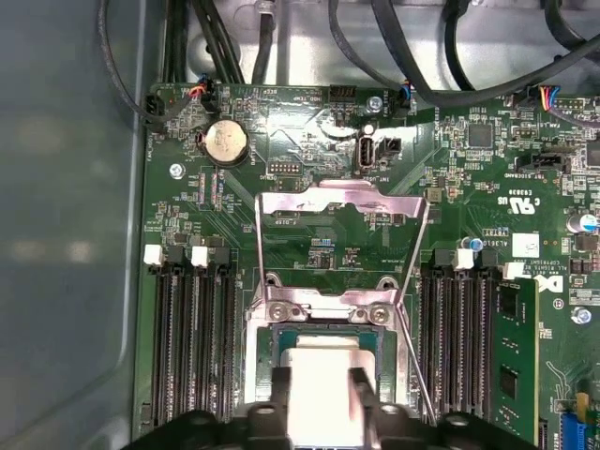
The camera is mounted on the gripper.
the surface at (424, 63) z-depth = 7.7 in.
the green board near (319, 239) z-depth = 7.0 in.
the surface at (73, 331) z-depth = 5.2 in.
